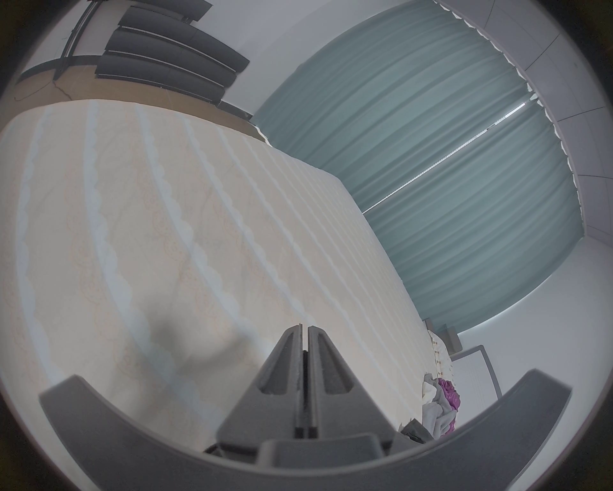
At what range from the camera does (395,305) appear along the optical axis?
62.1 centimetres

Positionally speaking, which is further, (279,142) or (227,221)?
(279,142)

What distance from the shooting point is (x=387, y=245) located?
56.19 inches

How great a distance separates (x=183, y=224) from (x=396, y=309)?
29.29 inches

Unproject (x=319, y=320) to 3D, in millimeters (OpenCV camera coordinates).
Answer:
(20, 110, 230)

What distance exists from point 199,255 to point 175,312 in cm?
6.0

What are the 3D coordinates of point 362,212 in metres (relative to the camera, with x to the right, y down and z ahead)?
(0.521, -0.308, 1.456)

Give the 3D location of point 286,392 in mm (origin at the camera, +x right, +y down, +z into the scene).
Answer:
(-7, 52, 47)

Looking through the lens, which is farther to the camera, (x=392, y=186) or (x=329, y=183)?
(x=392, y=186)

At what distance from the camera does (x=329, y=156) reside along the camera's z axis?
4.822 feet

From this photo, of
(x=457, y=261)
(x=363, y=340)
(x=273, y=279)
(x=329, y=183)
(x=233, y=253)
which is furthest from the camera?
(x=457, y=261)

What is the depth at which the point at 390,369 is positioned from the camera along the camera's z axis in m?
0.317

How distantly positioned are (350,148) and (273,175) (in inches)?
52.58

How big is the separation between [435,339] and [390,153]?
164.9 cm

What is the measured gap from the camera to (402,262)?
4.631ft

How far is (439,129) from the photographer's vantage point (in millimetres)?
985

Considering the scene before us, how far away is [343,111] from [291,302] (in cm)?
177.8

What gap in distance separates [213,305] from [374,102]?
6.081 feet

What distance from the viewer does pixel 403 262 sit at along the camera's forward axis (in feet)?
4.619

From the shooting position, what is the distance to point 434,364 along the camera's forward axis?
0.805 m

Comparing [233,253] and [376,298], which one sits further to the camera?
[376,298]

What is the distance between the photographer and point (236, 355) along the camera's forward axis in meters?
0.123

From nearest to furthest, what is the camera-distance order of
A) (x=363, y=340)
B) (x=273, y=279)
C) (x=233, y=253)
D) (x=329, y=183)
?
(x=233, y=253)
(x=273, y=279)
(x=363, y=340)
(x=329, y=183)
